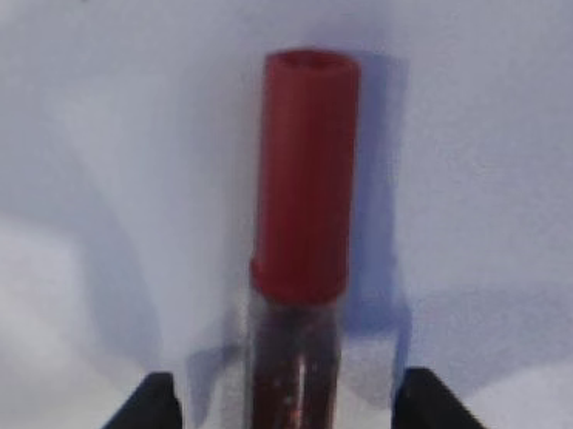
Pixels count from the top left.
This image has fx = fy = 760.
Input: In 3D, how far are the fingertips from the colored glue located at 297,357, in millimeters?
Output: 13 mm
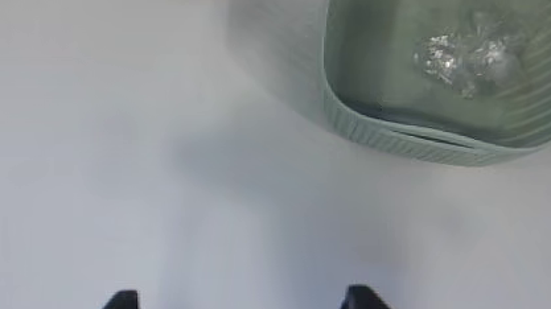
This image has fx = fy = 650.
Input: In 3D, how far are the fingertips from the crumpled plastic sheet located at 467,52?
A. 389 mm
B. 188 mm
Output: A. 389 mm
